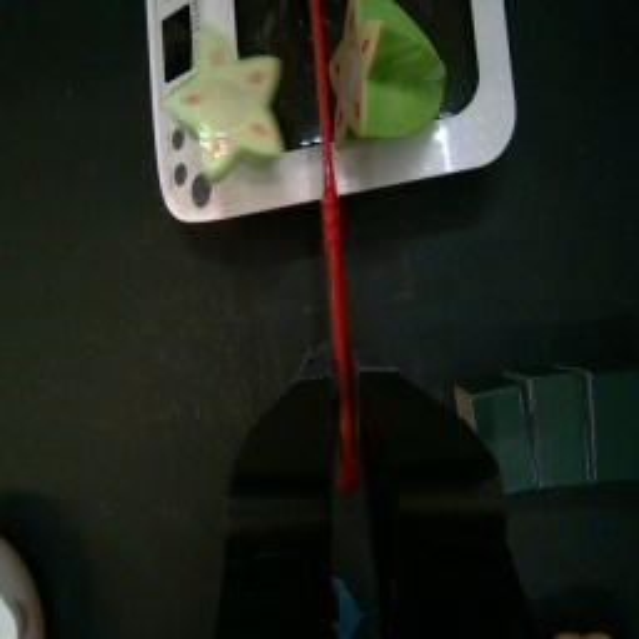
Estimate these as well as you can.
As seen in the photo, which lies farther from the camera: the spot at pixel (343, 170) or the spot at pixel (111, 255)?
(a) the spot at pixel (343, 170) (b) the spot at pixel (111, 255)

(b) the spot at pixel (111, 255)

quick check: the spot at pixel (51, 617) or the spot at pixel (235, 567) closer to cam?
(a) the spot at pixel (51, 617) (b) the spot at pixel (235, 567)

(b) the spot at pixel (235, 567)

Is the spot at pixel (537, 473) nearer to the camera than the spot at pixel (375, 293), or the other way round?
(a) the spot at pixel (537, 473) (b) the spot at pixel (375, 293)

(a) the spot at pixel (537, 473)

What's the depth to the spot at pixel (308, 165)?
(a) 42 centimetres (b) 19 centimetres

(b) 19 centimetres

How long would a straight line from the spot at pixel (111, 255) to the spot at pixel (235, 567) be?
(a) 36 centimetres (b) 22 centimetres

(b) 22 centimetres

